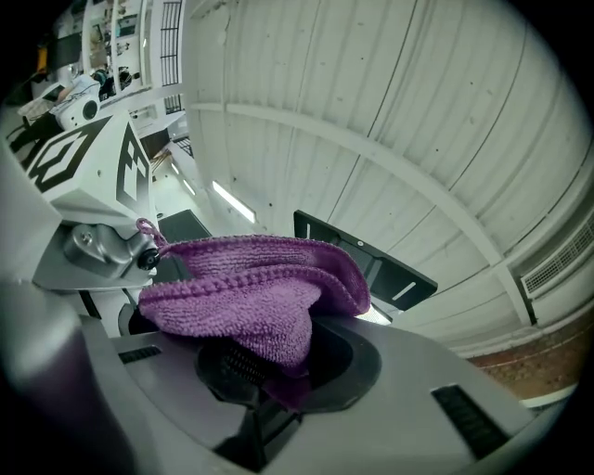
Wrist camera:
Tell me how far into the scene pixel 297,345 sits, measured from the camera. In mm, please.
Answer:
about 63 millimetres
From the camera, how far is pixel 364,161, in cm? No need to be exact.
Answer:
about 102 centimetres
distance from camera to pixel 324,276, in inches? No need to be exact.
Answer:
about 3 inches
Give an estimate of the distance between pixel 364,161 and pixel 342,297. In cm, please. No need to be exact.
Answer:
about 128 centimetres
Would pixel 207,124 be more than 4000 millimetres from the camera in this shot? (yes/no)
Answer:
no
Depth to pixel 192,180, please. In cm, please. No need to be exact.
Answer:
about 425 centimetres
